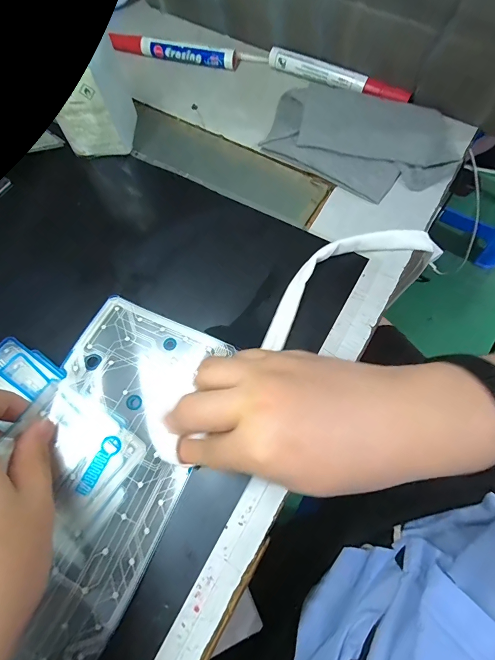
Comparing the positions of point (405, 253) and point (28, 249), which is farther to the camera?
point (28, 249)

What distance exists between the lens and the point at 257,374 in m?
0.19

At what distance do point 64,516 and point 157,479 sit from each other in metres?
0.05

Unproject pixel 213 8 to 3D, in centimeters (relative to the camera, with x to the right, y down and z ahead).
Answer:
(-3.4, -32.1, 35.3)

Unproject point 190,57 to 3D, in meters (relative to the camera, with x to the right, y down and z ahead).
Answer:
(-0.058, -0.275, 0.358)

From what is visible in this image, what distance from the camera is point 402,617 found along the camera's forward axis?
0.868 ft

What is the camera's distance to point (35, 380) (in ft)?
0.78

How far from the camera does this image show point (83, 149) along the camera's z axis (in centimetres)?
31.1

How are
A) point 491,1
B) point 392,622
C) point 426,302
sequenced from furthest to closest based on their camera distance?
point 426,302 → point 392,622 → point 491,1

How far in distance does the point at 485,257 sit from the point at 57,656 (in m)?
1.51

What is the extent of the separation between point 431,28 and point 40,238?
1.190 feet

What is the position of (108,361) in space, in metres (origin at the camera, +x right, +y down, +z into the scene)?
(-0.095, 0.021, 0.244)

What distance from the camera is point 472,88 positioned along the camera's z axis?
283mm

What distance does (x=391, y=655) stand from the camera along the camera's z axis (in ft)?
0.84

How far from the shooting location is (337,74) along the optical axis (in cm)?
33.3

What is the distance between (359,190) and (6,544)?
0.32 meters

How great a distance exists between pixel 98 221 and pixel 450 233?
126.2 centimetres

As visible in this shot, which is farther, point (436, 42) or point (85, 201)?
point (85, 201)

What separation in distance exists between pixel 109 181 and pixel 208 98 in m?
0.13

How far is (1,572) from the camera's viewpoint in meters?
0.14

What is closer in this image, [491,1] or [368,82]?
[491,1]

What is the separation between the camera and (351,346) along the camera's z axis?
0.25 metres

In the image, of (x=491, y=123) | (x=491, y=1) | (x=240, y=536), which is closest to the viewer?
(x=240, y=536)
